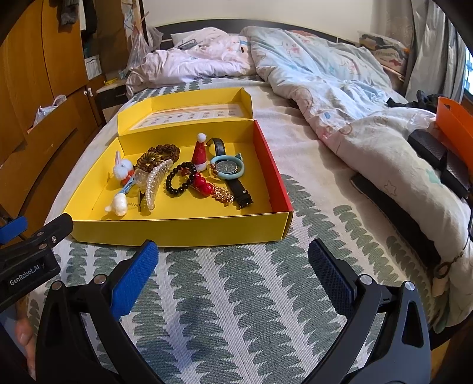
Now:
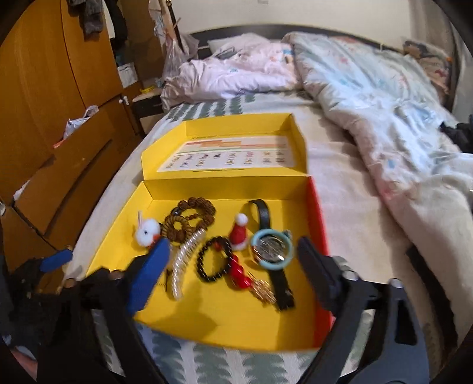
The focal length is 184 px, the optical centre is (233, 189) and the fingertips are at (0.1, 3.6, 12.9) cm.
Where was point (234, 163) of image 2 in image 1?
[194, 118]
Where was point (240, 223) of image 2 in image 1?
[200, 140]
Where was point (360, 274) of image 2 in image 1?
[306, 187]
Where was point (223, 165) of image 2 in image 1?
[185, 119]
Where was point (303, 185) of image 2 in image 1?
[250, 128]
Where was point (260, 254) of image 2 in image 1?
[218, 169]
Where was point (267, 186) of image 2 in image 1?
[221, 130]
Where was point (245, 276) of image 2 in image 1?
[207, 183]
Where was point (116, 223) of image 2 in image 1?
[93, 168]
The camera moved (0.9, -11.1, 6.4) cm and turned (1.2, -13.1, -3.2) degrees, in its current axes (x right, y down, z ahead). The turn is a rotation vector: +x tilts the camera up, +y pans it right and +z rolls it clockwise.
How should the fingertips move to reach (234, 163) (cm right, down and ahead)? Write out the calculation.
Same point in image 1: (194, 118)
Lens distortion: too large to triangulate
Depth by eye ≈ 35.1 cm
Right of the camera ≈ 0.1 cm
Down from the camera ≈ -5.1 cm
From the fingertips = (right, down, depth) − fingertips = (0.1, -5.1, 35.1) − (0.1, 3.6, 12.9) = (0.0, -8.7, 22.2) cm
Between the fingers? no
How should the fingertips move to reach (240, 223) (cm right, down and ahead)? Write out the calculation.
Same point in image 1: (200, 140)
Lens distortion: small
Corrected for the turn = (200, 140) rotated by (-1.2, 13.1, 3.2) degrees = (245, 144)
Shift in y = 144 − 223 = -79 px
Pixels from centre = 144 − 189 = -45 px
Depth = (focal length × move down − pixels from centre × move ahead) ÷ shift = (184 × (-11.1) − (-45) × 6.4) ÷ (-79) = (-2042.4 − (-288)) ÷ (-79) = -1754.4 ÷ (-79) = 22.2 cm
Right of the camera = (x − centre x) × depth ÷ focal length = (240 − 233) × 22.2 ÷ 184 = 0.8 cm
Down from the camera = (y − centre y) × depth ÷ focal length = (223 − 189) × 22.2 ÷ 184 = 4.1 cm
From the fingertips = (right, down, depth) − fingertips = (0.8, 4.1, 22.2) − (0.1, 3.6, 12.9) = (0.7, 0.5, 9.3) cm
Between the fingers? no
